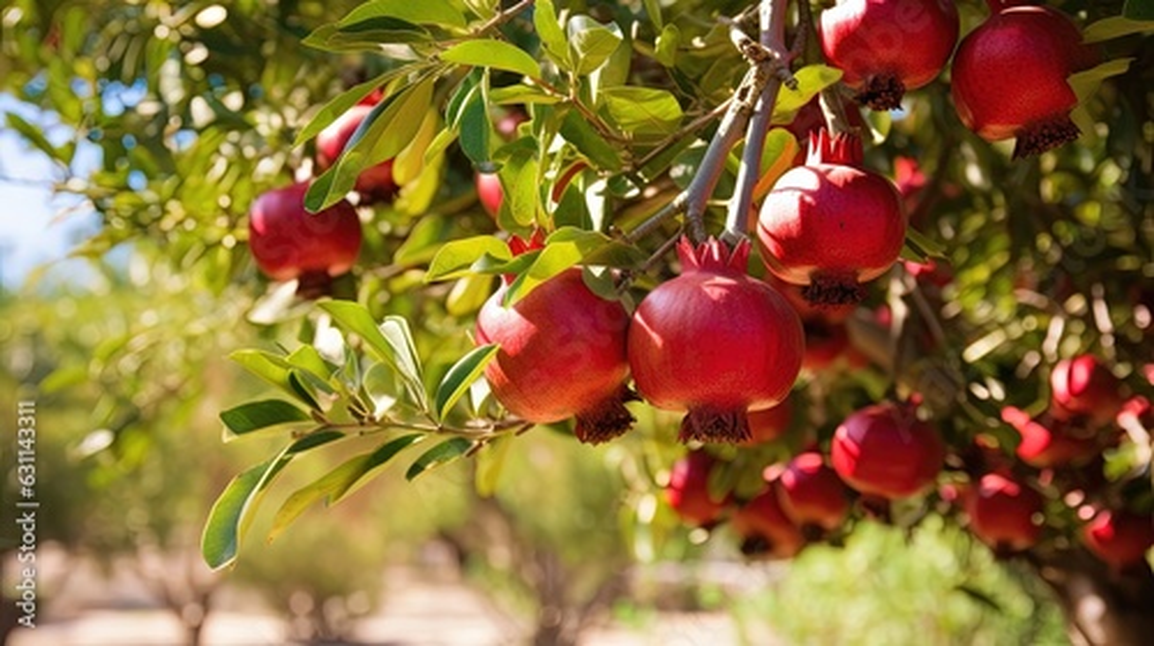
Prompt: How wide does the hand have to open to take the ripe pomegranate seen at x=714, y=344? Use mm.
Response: About 82 mm.

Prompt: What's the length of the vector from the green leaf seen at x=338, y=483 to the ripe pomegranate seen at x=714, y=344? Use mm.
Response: About 243 mm.

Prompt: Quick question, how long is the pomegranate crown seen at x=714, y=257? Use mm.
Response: About 34 mm.

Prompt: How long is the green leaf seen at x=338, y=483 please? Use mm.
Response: About 97 mm.

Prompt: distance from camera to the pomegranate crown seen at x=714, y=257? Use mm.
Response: About 913 mm.

